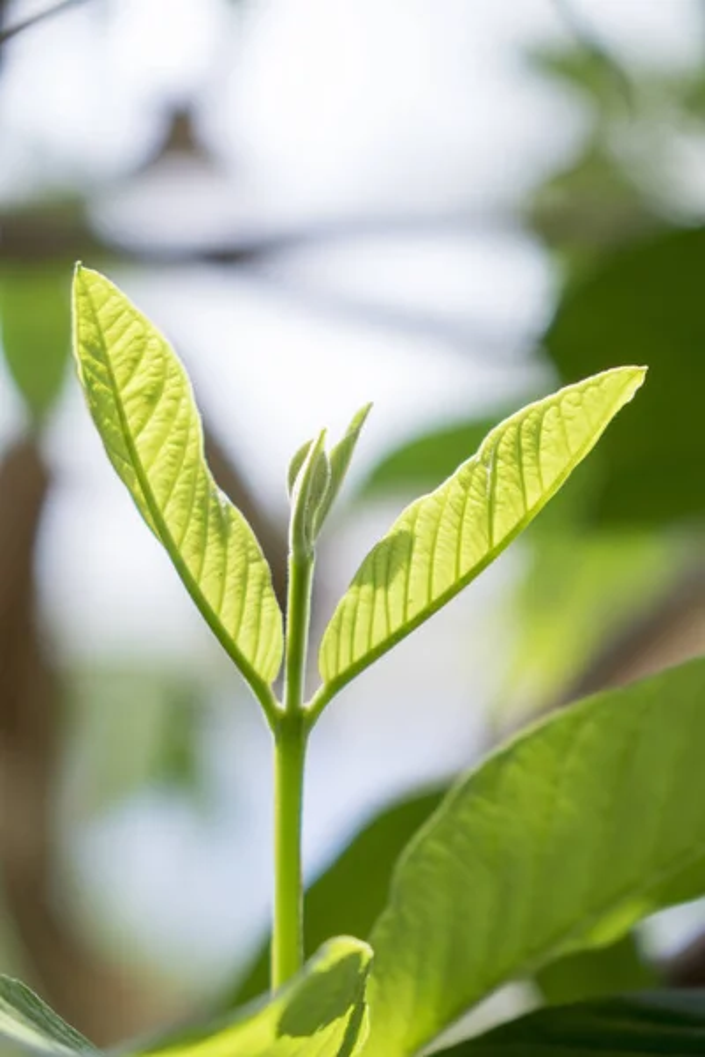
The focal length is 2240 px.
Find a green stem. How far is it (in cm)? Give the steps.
Pixel: (289, 779)
Edge pixels: (275, 987), (300, 554)
Apparent size = sqrt((300 - 275)**2 + (987 - 554)**2) = 434 px
Physical size ~ 5.5 cm
Depth = focal length * physical size / apparent size = 2240 * 5.5 / 434 = 28.4 cm
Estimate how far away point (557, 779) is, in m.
0.315
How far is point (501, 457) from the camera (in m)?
0.285
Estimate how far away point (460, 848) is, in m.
0.308
